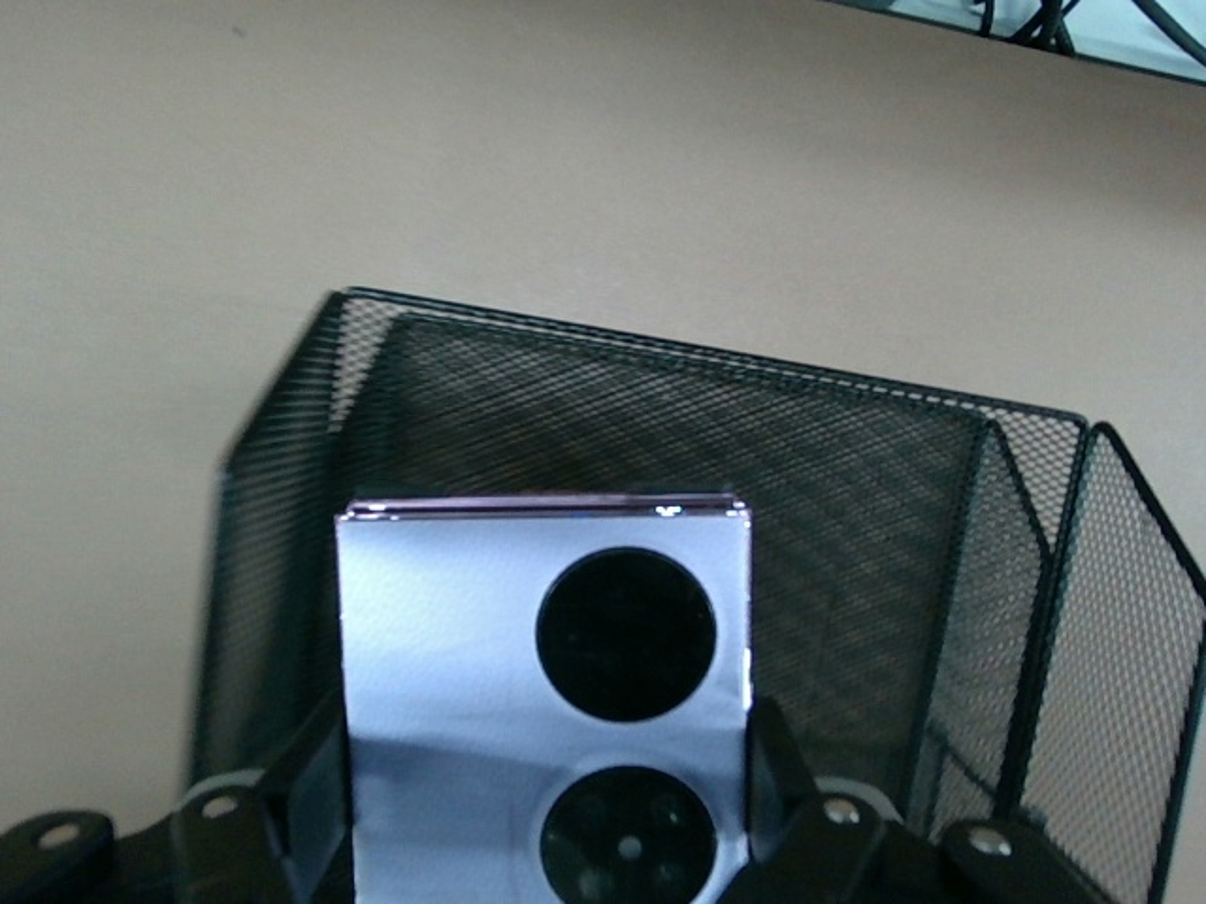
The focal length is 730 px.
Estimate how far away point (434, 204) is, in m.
0.281
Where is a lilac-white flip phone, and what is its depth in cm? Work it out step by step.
Pixel: (472, 622)
Endpoints: (343, 699), (752, 699)
Span in pixels = 752 - 343 = 409 px
Physical span ≈ 7.7 cm
Depth = focal length · physical span / span in pixels = 730 · 7.7 / 409 = 13.7 cm
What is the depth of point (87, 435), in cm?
27.7
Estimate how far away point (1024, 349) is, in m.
0.305
